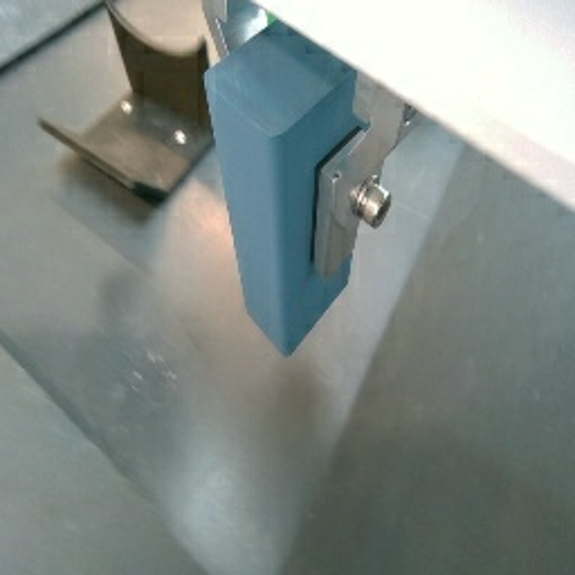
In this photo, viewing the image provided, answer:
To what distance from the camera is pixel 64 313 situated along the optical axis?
0.866ft

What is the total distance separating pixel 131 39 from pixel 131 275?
0.183 meters

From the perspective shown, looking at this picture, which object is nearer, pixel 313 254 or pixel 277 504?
pixel 313 254

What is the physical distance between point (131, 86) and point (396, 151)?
28.1cm

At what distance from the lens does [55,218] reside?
0.309 metres

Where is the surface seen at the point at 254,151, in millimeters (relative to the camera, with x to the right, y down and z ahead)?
(-8, -30, 101)

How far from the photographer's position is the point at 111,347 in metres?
0.250

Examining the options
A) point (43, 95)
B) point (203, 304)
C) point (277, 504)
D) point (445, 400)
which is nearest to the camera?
point (445, 400)

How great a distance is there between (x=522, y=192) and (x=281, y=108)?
196 millimetres

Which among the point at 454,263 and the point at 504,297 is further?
the point at 454,263

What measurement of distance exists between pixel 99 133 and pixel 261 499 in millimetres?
307

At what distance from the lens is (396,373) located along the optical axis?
20.4cm

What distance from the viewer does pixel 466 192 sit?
0.269 m

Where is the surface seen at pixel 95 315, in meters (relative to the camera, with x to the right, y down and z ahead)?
(-0.139, 0.016, 0.262)

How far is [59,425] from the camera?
0.686ft

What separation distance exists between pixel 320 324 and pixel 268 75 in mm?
167

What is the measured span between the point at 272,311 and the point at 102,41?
44.2 centimetres

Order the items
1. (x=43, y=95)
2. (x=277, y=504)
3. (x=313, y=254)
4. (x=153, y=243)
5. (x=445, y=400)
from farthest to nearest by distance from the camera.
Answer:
(x=43, y=95), (x=153, y=243), (x=277, y=504), (x=445, y=400), (x=313, y=254)

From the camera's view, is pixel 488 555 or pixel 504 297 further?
pixel 504 297

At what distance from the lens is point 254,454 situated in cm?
21.4

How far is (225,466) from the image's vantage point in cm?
21.1

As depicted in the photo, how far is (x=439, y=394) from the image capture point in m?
0.172

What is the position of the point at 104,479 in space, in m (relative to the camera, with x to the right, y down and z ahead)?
(-0.099, 0.081, 0.195)
